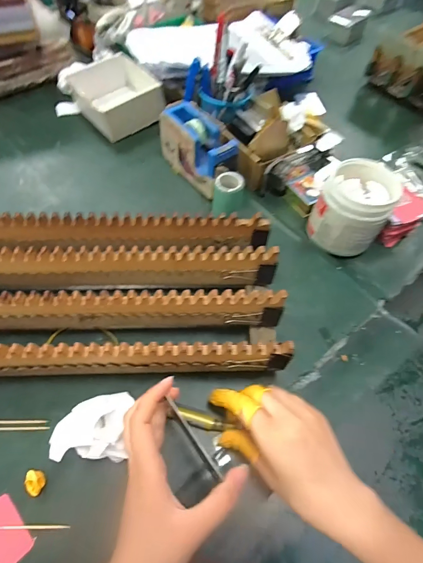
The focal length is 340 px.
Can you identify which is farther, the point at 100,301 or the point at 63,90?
the point at 63,90

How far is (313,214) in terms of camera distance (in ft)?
1.64

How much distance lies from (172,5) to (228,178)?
61.7 centimetres

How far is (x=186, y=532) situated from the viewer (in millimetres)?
235

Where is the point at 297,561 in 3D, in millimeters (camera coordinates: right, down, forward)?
(229, 746, 898)

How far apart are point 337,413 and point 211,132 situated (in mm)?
1039

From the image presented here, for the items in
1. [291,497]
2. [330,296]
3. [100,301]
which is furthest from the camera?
[330,296]

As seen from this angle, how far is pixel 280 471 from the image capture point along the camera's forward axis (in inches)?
10.95

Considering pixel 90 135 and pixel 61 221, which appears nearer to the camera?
pixel 61 221

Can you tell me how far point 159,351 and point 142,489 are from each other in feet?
0.37

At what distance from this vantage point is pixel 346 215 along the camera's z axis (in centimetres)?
44.0

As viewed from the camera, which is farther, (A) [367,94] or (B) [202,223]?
(A) [367,94]

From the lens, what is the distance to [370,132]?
0.69 metres

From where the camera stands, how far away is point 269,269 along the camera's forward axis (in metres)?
0.40

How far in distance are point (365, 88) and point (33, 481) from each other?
910 millimetres

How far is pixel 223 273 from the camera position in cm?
39.8

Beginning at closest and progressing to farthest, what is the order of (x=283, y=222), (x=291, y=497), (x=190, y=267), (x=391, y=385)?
(x=291, y=497), (x=190, y=267), (x=283, y=222), (x=391, y=385)

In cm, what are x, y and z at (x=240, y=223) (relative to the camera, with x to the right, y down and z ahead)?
(3.5, -7.1, 40.8)

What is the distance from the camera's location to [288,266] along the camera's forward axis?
488mm

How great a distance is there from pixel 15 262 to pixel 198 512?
30.6cm

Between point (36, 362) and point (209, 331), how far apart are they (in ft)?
0.60

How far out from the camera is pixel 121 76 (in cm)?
65.2

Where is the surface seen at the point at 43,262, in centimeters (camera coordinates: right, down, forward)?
(-18.5, -2.1, 37.3)
